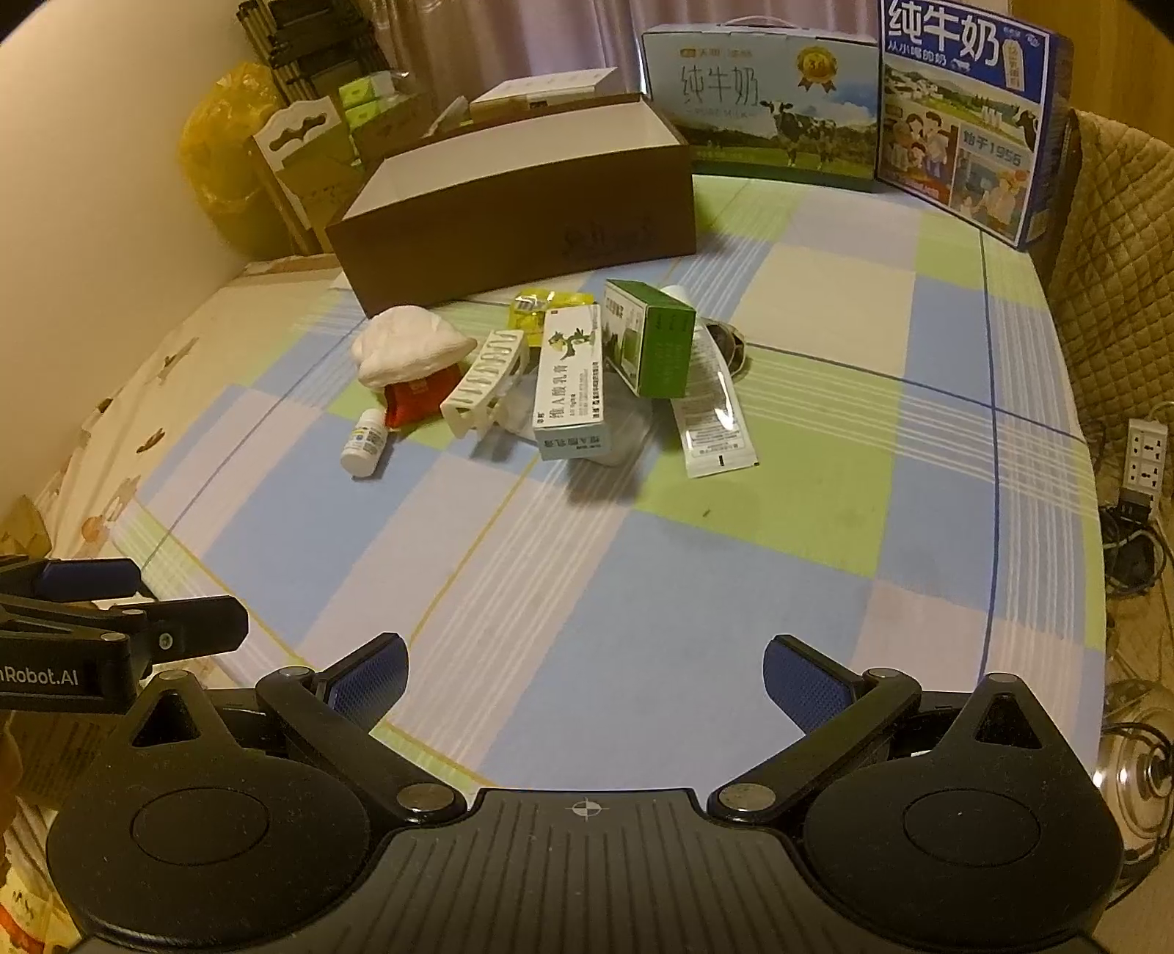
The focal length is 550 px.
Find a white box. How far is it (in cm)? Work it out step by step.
Pixel: (569, 398)
Endpoints: (537, 384), (601, 380)
Size in the image = sqrt((601 - 537)^2 + (384 - 380)^2) = 64 px
Physical size: about 3.8 cm
Distance = focal length * physical size / size in the image = 550 * 3.8 / 64 = 32.7 cm
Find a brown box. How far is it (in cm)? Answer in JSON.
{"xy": [572, 187], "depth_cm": 42.0}
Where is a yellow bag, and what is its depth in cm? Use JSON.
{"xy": [242, 100], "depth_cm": 103.8}
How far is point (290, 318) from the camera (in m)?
1.166
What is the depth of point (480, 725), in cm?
26.0
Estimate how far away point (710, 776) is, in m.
0.227
